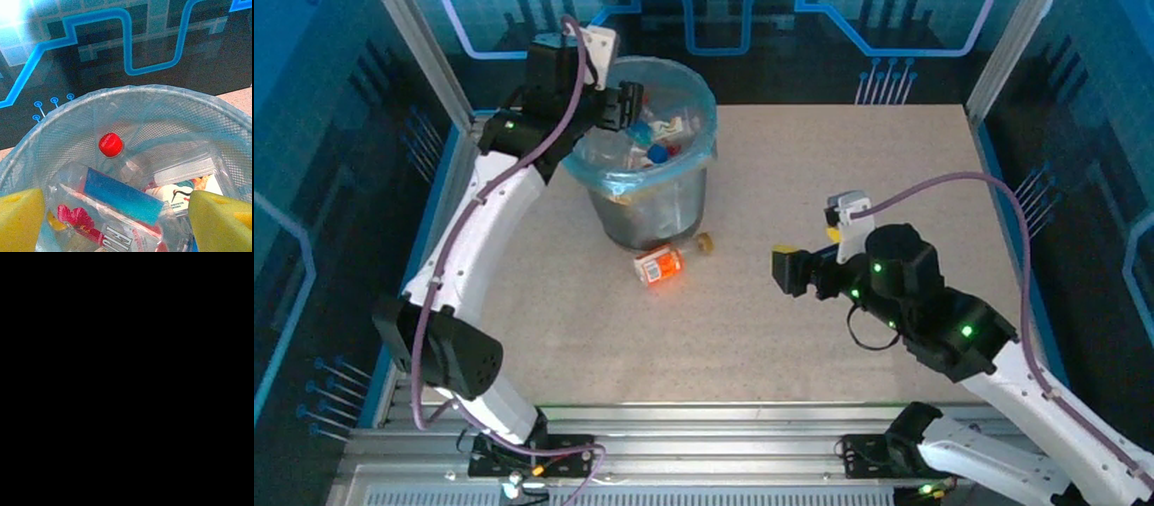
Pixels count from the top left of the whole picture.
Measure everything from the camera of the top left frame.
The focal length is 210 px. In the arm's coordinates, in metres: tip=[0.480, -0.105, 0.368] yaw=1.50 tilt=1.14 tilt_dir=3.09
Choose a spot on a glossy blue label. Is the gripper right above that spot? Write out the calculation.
Glossy blue label: at (121, 196)
Going straight down, the gripper lands at: (120, 240)
Gap right in the picture ~ 0.001 m
Gap up in the picture ~ 0.035 m
Picture right, in the arm's axes = (cos(yaw), sin(yaw)) = (cos(1.50), sin(1.50)) = (0.071, 0.997)
Picture up, in the arm's axes = (-sin(yaw), cos(yaw)) = (-0.997, 0.071)
Move = gap right * picture right + gap up * picture up = 0.001 * (0.071, 0.997) + 0.035 * (-0.997, 0.071) = (-0.035, 0.003) m
Target = tip + move = (0.480, -0.105) + (-0.035, 0.003) = (0.445, -0.102) m
Distance to move = sqrt((-0.035)**2 + 0.003**2) = 0.035 m
Lined up (within 0.02 m)? 0.035 >= 0.02, so no
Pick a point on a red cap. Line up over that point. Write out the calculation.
Red cap: at (111, 144)
Going straight down, the gripper lands at: (120, 240)
Gap right in the picture ~ -0.011 m
Gap up in the picture ~ 0.114 m
Picture right, in the arm's axes = (cos(yaw), sin(yaw)) = (cos(1.50), sin(1.50)) = (0.071, 0.997)
Picture up, in the arm's axes = (-sin(yaw), cos(yaw)) = (-0.997, 0.071)
Move = gap right * picture right + gap up * picture up = -0.011 * (0.071, 0.997) + 0.114 * (-0.997, 0.071) = (-0.114, -0.003) m
Target = tip + move = (0.480, -0.105) + (-0.114, -0.003) = (0.366, -0.108) m
Distance to move = sqrt((-0.114)**2 + (-0.003)**2) = 0.114 m
Lined up already (within 0.02 m)? 0.114 >= 0.02, so no
